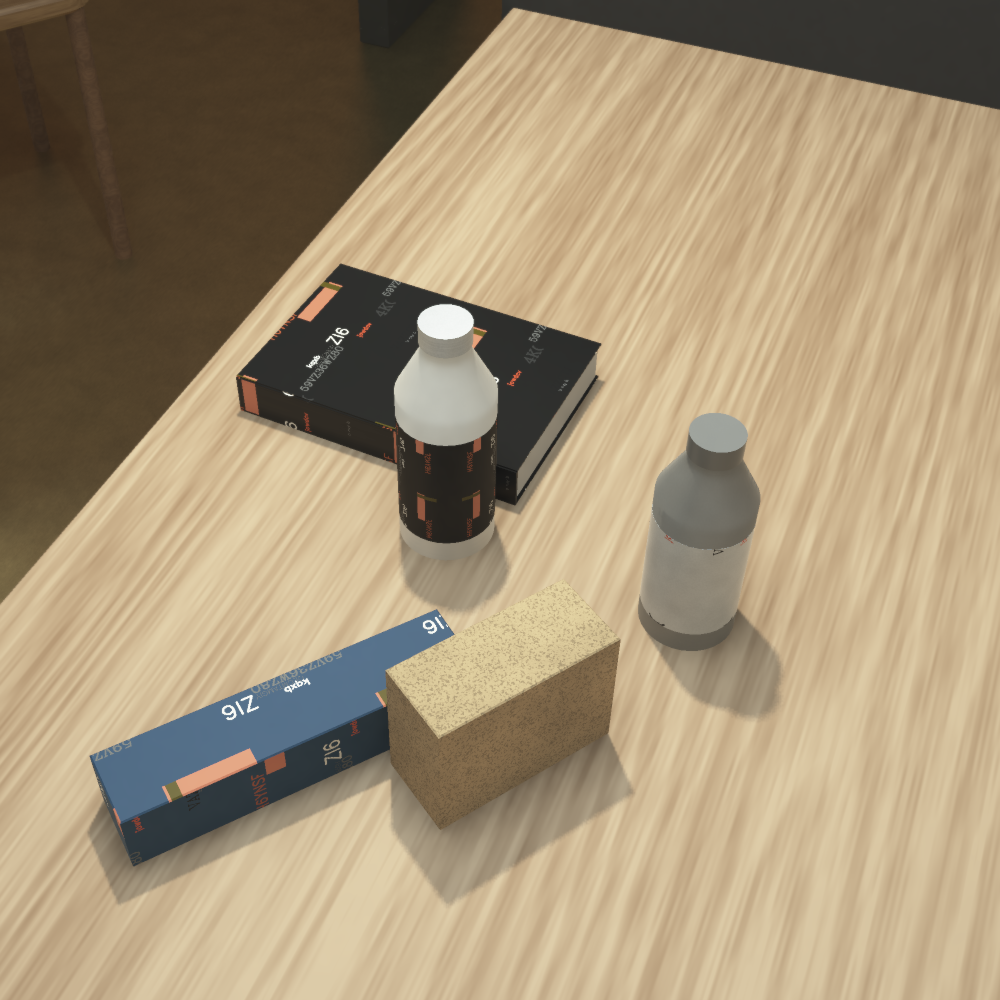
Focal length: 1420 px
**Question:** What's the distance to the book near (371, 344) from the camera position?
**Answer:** 37.2 inches from the camera.

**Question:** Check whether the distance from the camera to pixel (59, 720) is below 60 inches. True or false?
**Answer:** True

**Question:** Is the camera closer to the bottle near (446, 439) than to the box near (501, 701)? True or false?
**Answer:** False

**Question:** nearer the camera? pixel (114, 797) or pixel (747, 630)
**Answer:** Should be pixel (114, 797).

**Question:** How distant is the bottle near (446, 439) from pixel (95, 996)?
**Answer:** 13.0 inches or so.

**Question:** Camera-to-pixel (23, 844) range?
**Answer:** Approximately 28.0 inches.

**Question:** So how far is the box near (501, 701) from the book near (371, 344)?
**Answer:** Close to 13.6 inches.

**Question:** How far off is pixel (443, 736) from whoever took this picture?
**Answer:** The depth is 26.2 inches.

